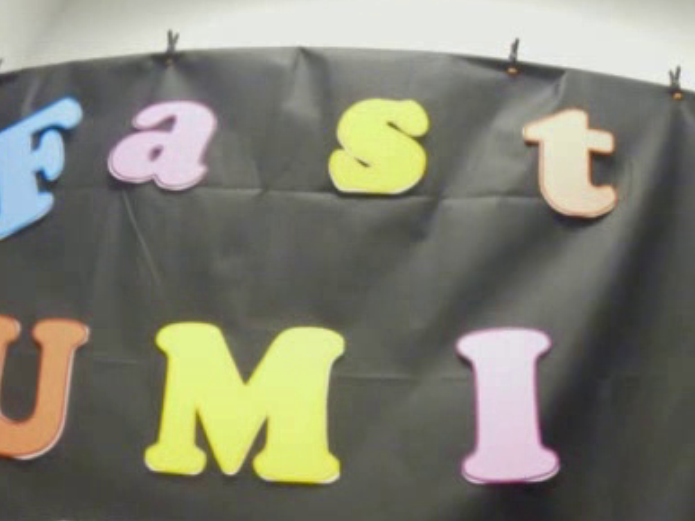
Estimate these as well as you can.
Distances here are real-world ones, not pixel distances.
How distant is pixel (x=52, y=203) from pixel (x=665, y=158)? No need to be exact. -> About 1254 millimetres
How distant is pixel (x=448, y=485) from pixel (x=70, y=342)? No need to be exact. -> About 743 millimetres
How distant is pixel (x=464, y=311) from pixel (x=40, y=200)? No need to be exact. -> About 896 millimetres
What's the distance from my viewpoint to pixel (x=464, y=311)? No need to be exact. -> About 967 millimetres
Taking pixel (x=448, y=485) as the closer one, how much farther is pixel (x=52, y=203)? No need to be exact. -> About 250 millimetres
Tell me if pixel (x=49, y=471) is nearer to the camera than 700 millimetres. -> No
